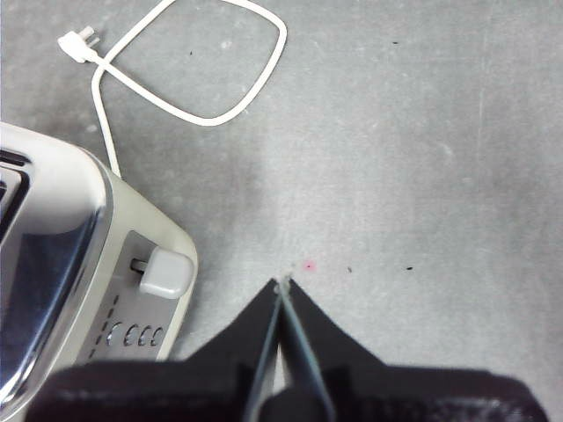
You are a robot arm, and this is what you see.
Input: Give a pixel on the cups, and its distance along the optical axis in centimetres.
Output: The camera can't see the cups from here.
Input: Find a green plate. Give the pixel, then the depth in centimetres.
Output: I'd need a view that shows the green plate, and this one doesn't.
Input: Point to the toaster, then give the depth in centimetres.
Output: x=70, y=282, 19.2 cm
